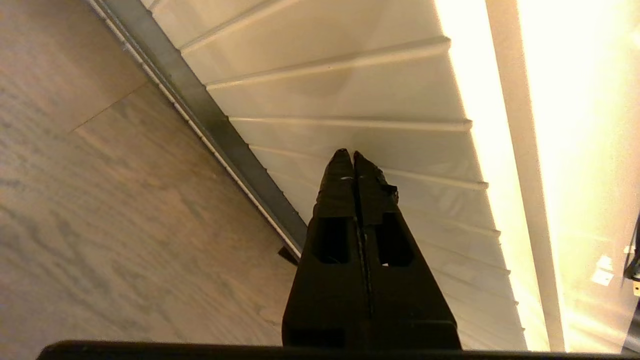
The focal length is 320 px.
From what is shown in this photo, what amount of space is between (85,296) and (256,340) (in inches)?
11.13

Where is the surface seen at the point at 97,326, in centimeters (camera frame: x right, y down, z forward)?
(-28.5, 18.6, 40.8)

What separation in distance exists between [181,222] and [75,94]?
0.659 feet

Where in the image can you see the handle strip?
[200, 109]

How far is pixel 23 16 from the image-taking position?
0.329 m

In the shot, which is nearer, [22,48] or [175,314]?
[22,48]

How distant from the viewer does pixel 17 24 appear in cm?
32.8

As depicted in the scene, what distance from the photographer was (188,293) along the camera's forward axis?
0.479 metres

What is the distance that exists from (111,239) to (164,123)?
0.162 metres

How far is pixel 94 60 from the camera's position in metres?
0.370

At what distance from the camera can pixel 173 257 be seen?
45.7 centimetres

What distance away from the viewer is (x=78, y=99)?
0.366m

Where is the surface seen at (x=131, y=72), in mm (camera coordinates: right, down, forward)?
(-233, -134, 395)

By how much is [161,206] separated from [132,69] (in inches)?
7.03

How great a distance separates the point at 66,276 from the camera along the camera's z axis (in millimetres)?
381

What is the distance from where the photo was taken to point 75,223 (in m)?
0.380
